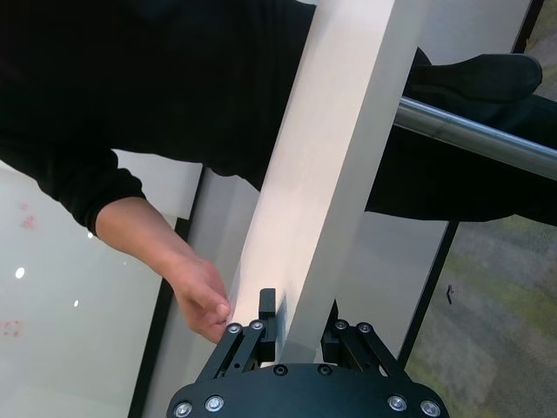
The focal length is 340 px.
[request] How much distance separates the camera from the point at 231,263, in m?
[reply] 1.30 m
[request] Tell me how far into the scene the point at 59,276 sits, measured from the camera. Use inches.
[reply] 50 in
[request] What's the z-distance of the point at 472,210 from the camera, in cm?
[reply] 67 cm
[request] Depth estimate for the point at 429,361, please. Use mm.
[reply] 1257 mm
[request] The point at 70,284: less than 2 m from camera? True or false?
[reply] true
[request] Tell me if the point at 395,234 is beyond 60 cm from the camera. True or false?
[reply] true
